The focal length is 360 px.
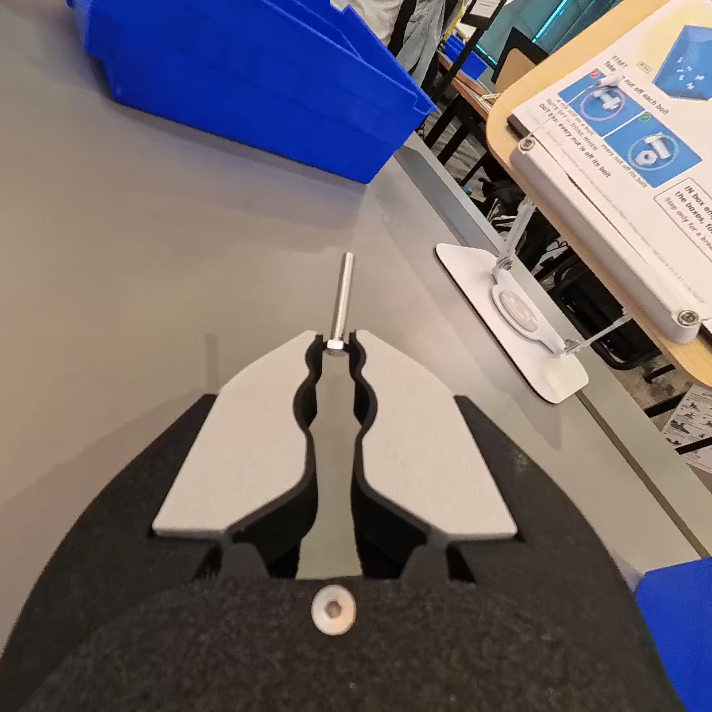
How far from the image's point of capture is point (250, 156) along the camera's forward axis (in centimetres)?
32.1

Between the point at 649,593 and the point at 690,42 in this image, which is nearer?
the point at 649,593

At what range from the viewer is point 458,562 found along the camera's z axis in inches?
2.40

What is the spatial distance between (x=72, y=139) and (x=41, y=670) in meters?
0.277

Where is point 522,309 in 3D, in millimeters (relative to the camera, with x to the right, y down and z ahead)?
(205, -56, 457)

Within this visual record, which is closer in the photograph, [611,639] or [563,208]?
[611,639]

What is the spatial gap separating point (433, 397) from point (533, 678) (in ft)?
0.193

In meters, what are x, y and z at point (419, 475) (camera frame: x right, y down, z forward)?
(0.013, 0.025, 0.073)

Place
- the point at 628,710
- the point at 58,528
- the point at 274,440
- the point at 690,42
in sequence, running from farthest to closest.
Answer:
the point at 690,42
the point at 58,528
the point at 274,440
the point at 628,710

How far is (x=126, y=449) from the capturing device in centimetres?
13.8

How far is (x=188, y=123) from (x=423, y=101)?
23.8 centimetres

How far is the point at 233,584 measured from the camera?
50 millimetres

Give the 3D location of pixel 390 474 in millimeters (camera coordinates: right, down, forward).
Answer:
(7, 25, 73)

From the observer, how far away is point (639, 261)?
0.284 m

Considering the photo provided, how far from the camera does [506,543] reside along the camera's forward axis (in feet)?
0.205

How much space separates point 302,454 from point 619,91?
0.427 metres

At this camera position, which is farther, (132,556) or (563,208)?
(563,208)

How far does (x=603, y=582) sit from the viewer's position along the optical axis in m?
0.058

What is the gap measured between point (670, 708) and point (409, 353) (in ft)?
0.813

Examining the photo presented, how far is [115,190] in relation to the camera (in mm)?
210

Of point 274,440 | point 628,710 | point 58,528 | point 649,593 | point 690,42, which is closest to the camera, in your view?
point 628,710

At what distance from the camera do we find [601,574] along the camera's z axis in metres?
0.059

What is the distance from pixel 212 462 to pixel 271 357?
1.64 inches
